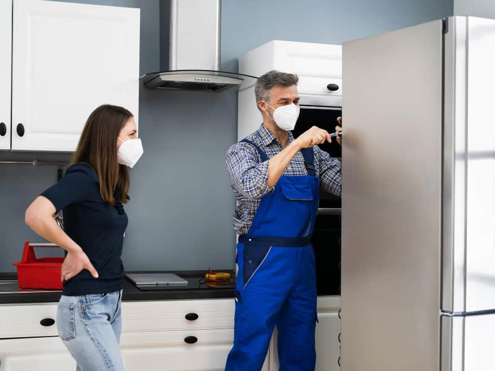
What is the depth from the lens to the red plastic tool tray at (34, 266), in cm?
279.3
